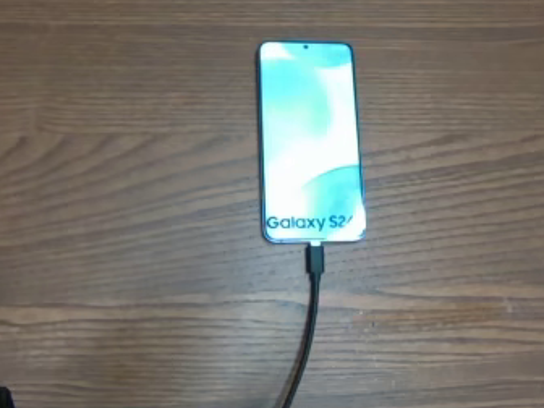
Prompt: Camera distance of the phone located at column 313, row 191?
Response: In camera coordinates, the phone located at column 313, row 191 has a depth of 38.8 cm.

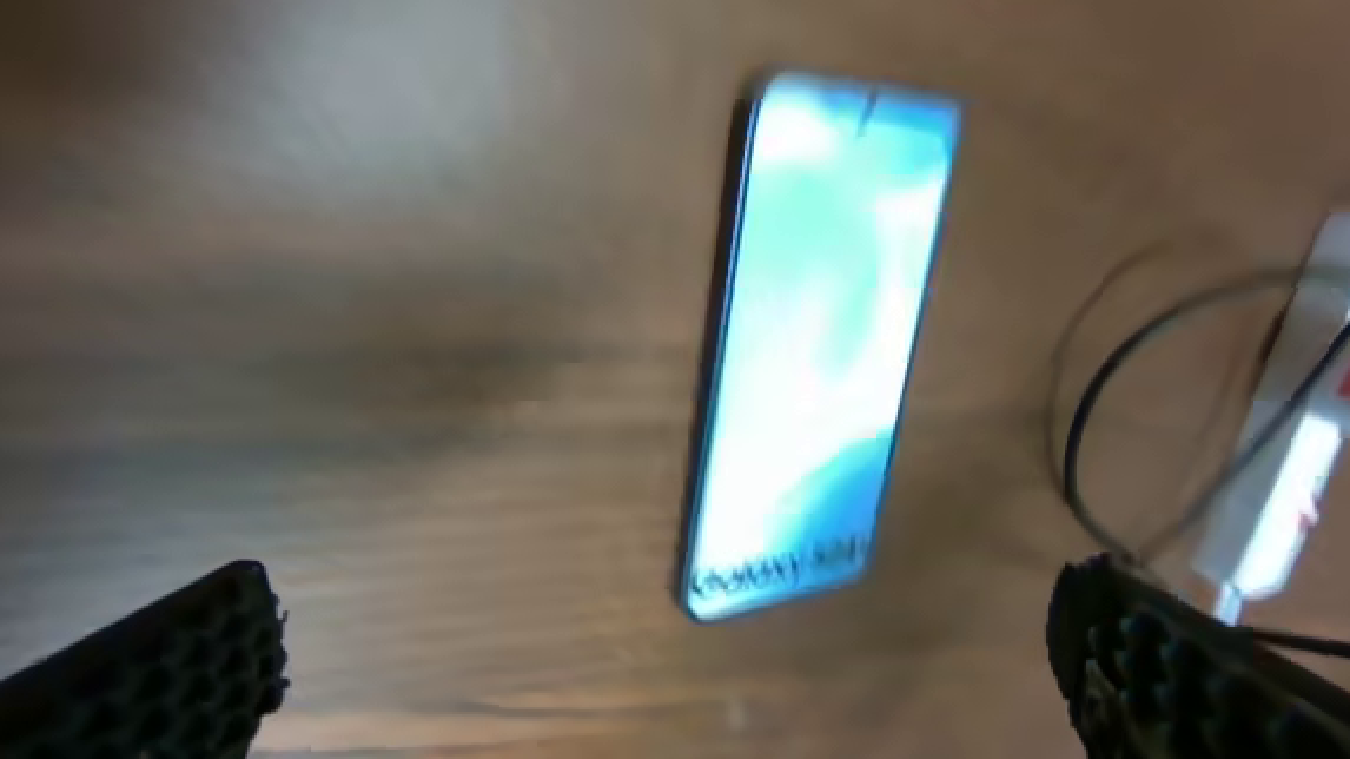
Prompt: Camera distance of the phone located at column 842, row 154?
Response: In camera coordinates, the phone located at column 842, row 154 has a depth of 21.3 cm.

